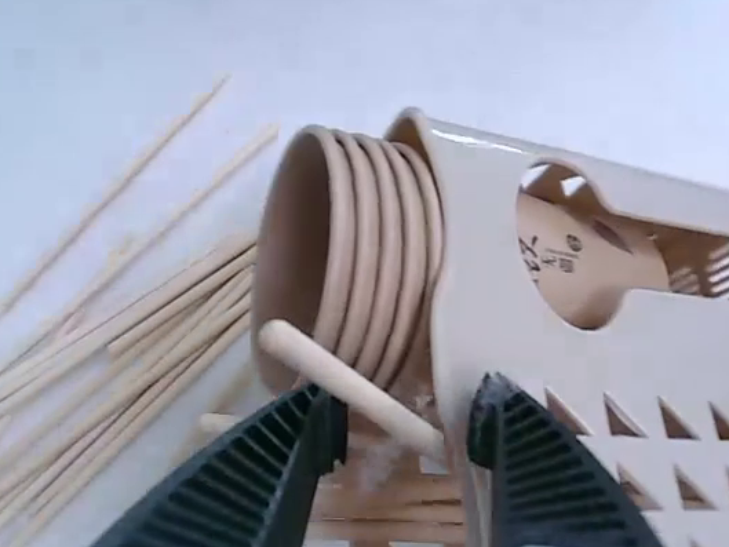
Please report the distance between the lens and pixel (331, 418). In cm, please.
Roughly 12.8 cm.

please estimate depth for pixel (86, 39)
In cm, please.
Roughly 40.8 cm.

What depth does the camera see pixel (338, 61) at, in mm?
Roughly 365 mm.

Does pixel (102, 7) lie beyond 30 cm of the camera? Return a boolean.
True

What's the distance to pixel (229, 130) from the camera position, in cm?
Roughly 36.5 cm.

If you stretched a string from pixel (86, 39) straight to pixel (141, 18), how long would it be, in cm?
Roughly 4.0 cm.

